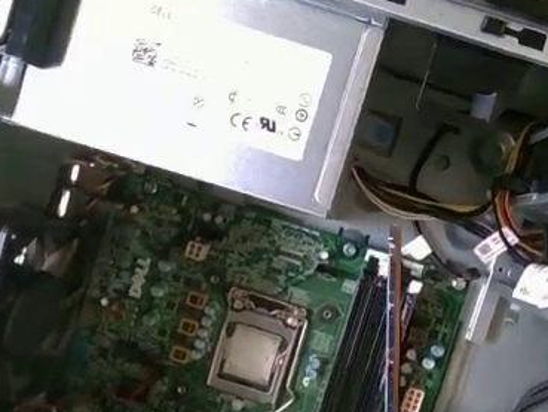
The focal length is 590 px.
Of the spot at [374, 107] and the spot at [2, 0], is the latter farther from the camera? Reply YES or NO.

NO

whats closer to the camera the spot at [385, 188] or the spot at [159, 152]

That's the spot at [159, 152].

Distance from the spot at [213, 408] to the spot at [385, 188]?

Approximately 0.179 meters.

Determine whether the spot at [244, 275] is positioned farther from the camera than the spot at [467, 23]. Reply YES or NO.

YES

How far back from the lens is the spot at [213, 408]?

I'd say 0.377 meters.

